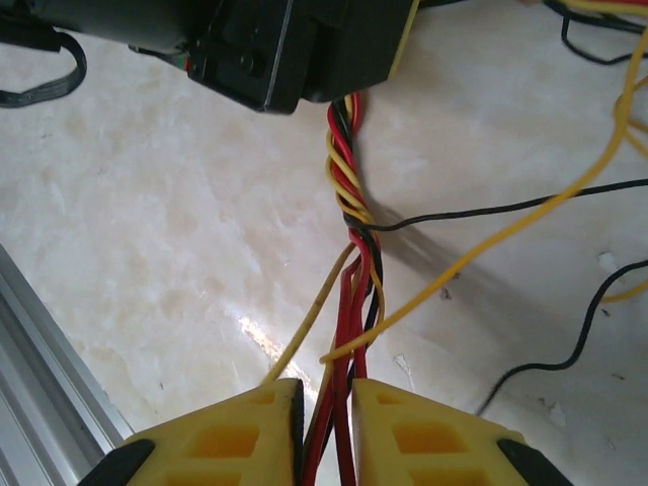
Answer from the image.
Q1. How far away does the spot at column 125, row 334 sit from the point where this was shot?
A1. Roughly 215 mm from the viewpoint.

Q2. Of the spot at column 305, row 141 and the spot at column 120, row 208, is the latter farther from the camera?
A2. Yes.

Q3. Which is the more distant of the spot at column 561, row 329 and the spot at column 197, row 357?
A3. That's the spot at column 197, row 357.

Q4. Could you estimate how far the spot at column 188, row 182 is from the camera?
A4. Around 212 mm.

